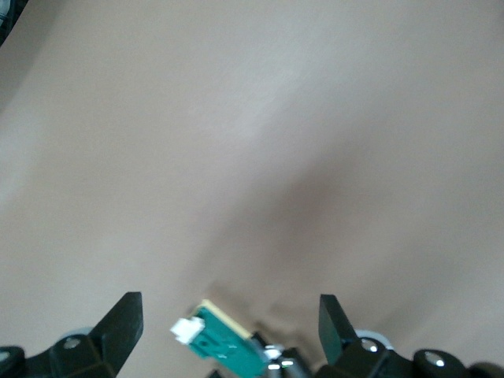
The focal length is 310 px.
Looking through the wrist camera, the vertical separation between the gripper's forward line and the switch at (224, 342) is 0.163 metres down.
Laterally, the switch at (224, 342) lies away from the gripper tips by 0.025 metres to the left.
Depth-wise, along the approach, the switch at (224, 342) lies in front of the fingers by 0.211 metres.
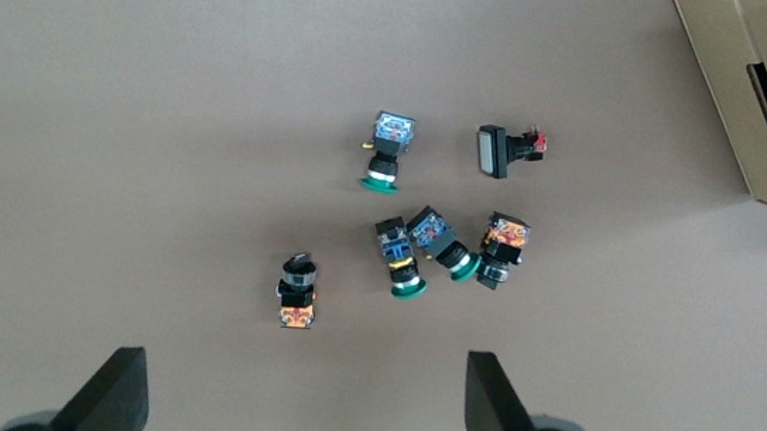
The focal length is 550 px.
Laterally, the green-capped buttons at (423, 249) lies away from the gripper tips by 0.093 metres to the right.
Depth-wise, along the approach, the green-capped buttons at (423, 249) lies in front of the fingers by 0.399 metres.
